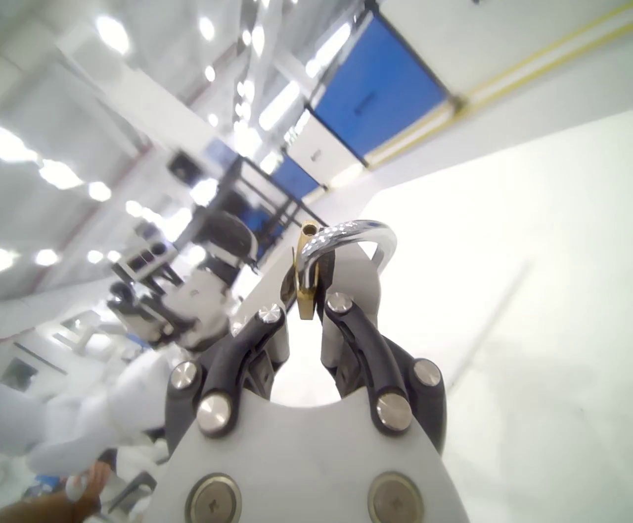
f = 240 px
Operator: Tell me how far into the scene the spot at (293, 101) sits, measured from the camera. Use centimeters.
Robot: 459.9 centimetres
Operator: i need the depth for the spot at (479, 72)
Use centimeters.
Robot: 166.0 centimetres
Operator: Distance, the spot at (525, 204) to the padlock at (304, 291)? Use centimeters.
Robot: 32.4 centimetres
Operator: Would the padlock at (304, 291) be farther from the viewpoint than the spot at (205, 335)? (yes/no)
Robot: no
Operator: Depth estimate for the spot at (490, 162), please. Use centimeters.
Robot: 37.4 centimetres
Operator: Straight-line distance, the spot at (293, 101) to the spot at (349, 146)? Use centimeters.
Robot: 230.8 centimetres
Operator: Which is the closer of the two, the spot at (86, 191) or the spot at (525, 204)?
Robot: the spot at (525, 204)
Operator: Is the separation between the spot at (349, 146) and the camera under 800 centimetres? (yes/no)
Robot: yes
